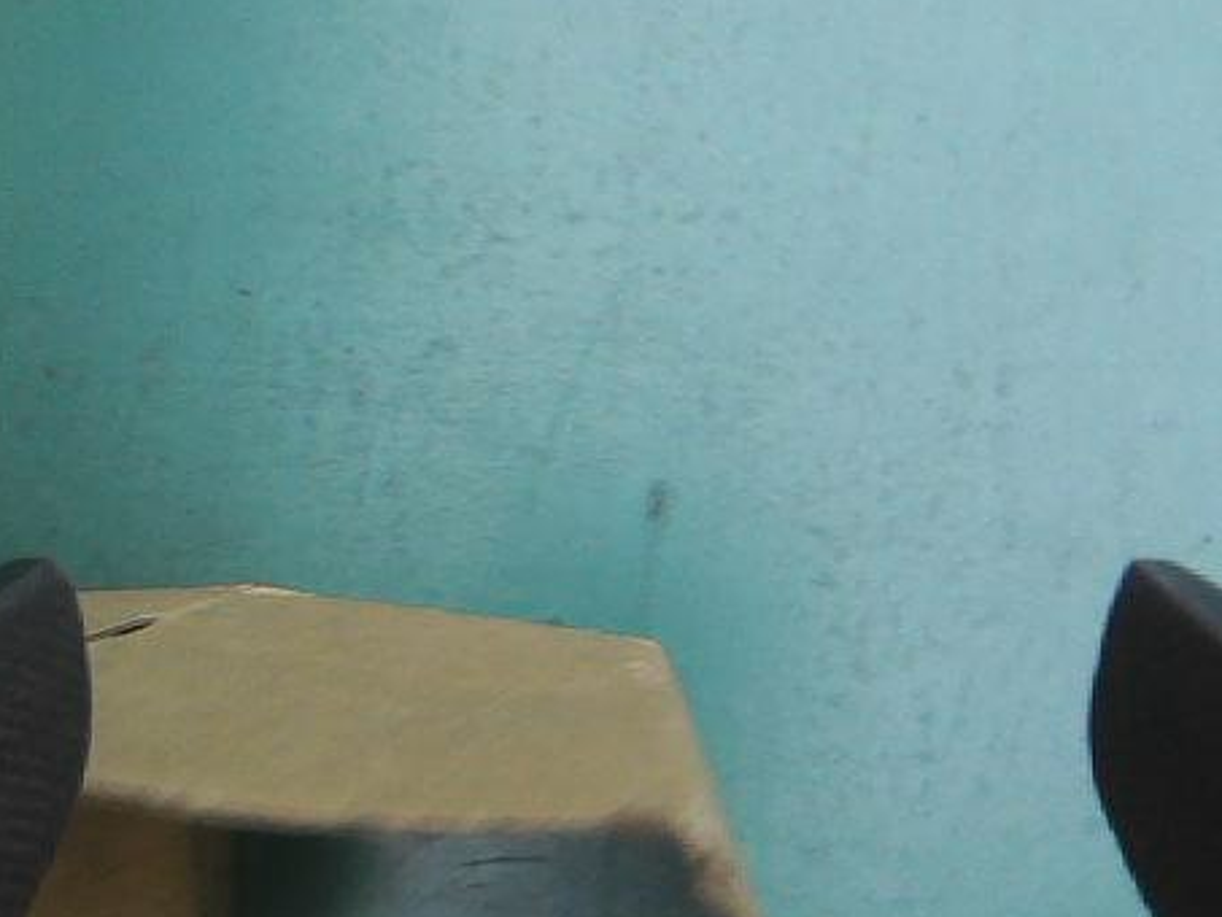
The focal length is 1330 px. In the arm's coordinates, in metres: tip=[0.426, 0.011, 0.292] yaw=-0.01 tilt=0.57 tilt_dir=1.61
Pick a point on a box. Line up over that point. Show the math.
Box: at (511, 885)
Spot straight below the gripper: (594, 613)
Error right in the image ≈ -0.018 m
Error up in the image ≈ -0.062 m
Image right, in the arm's axes = (cos(yaw), sin(yaw)) = (cos(-0.01), sin(-0.01)) = (1.000, -0.010)
Image up, in the arm's axes = (-sin(yaw), cos(yaw)) = (0.010, 1.000)
Move = error right × image right + error up × image up = -0.018 × (1.000, -0.010) + (-0.062) × (0.010, 1.000) = (-0.019, -0.062) m
New position = tip + move = (0.426, 0.011) + (-0.019, -0.062) = (0.407, -0.051) m
Length of the move = √((-0.019)² + (-0.062)²) = 0.065 m
Lined up before the move (within 0.02 m)? 0.065 ≥ 0.02, so no
